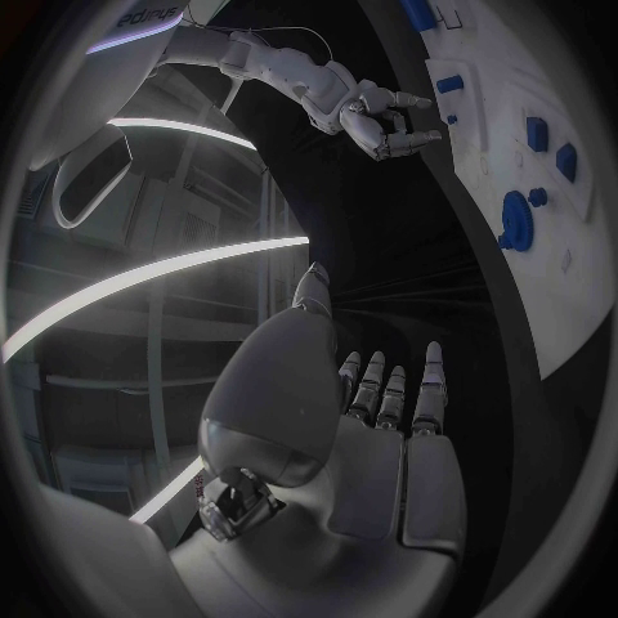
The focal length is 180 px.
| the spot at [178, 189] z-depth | 1.77 m. |
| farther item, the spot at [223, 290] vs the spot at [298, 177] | The spot at [223, 290]. |
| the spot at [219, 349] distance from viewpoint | 2.19 m. |
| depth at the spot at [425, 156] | 0.43 m. |
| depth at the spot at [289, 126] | 1.06 m. |
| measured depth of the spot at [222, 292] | 2.19 m. |
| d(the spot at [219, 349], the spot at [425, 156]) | 2.57 m. |
